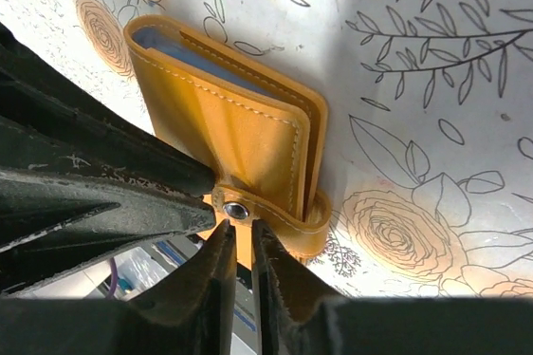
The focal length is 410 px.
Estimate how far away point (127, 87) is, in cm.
20.0
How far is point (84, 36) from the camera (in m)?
0.197
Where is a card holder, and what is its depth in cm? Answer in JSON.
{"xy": [237, 115], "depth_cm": 12.0}
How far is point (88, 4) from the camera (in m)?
0.174
